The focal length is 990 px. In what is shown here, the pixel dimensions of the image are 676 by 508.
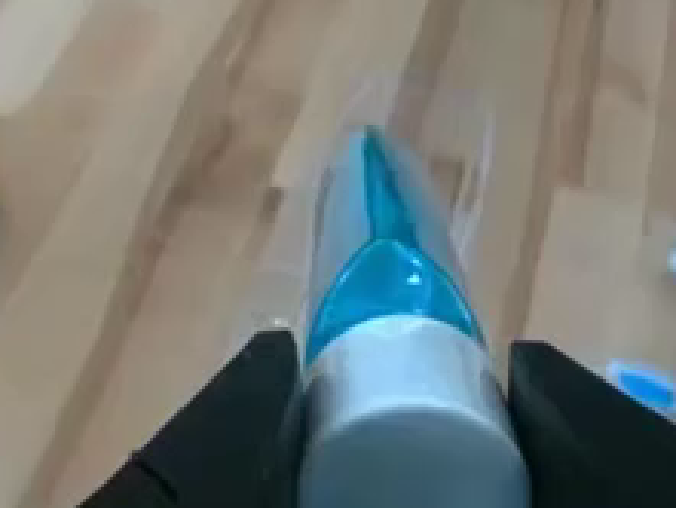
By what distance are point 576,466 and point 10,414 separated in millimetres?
405

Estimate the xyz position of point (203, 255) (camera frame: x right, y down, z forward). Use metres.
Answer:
(-0.068, 0.000, 0.496)

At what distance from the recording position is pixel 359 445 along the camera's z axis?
8.8 cm

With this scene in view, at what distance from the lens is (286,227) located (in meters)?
0.506

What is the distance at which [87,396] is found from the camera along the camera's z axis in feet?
1.487

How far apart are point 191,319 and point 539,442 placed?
397mm

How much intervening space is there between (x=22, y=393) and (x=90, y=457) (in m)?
0.046

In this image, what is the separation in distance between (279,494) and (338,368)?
0.065 ft

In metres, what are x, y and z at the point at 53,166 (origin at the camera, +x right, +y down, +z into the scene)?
(-0.151, -0.046, 0.519)

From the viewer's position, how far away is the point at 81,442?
1.449 feet

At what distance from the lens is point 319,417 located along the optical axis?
93 mm

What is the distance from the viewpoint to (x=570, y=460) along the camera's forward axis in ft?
0.269

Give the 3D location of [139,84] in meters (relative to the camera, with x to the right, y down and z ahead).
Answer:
(-0.114, -0.097, 0.556)

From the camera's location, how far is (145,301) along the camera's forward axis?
480mm

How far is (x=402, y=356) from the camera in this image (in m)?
0.098

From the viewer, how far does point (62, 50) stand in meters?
0.568
